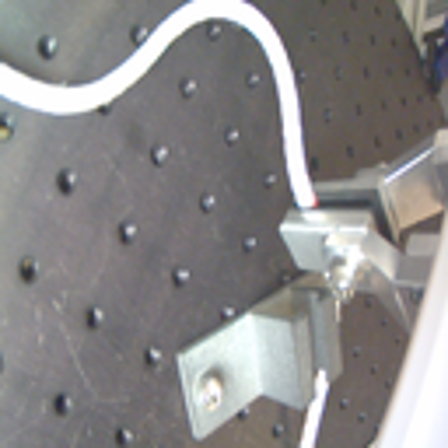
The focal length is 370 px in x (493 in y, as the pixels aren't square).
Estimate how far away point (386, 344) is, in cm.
22.3
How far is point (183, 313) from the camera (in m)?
0.133
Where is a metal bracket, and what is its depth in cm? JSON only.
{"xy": [274, 351], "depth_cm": 14.1}
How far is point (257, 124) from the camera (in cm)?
15.7
